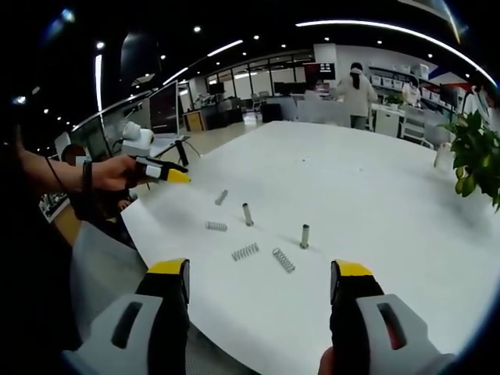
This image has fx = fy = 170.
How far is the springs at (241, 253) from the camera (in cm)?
32.8
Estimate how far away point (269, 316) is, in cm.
19.7
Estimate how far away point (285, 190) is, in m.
0.455
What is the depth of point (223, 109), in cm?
490.7
